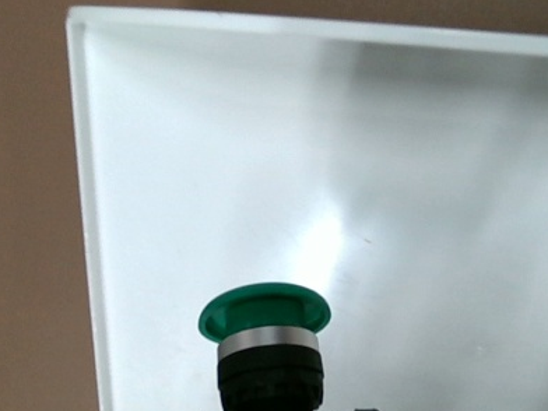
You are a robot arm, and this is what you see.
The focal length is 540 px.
Comparing pixel [330, 267] and the button at [266, 352], the more distant object is pixel [330, 267].
From pixel [260, 143] to the button at [266, 352] it is 124 mm.
Pixel [520, 284] sits 237 mm from the camera.
Looking through the camera, pixel [260, 143] is about 249 mm away.
Pixel [49, 410] and pixel [520, 284] are 332 mm apart.
The straight-line distance between pixel [127, 295] and pixel [383, 396] is 141 mm.
Relative to the camera, pixel [383, 396] sits at a depth of 271 mm.
